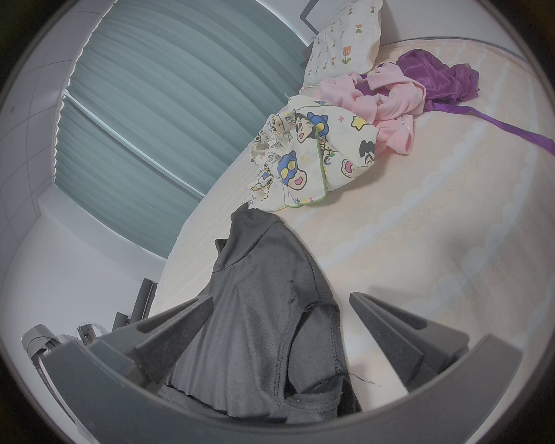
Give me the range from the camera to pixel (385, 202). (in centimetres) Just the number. 12.8
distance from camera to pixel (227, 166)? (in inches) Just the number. 56.7
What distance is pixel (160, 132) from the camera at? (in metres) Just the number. 1.067
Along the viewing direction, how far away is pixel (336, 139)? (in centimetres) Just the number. 15.6
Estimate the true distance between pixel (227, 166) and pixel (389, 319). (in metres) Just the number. 1.616
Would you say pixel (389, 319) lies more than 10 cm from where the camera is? No.
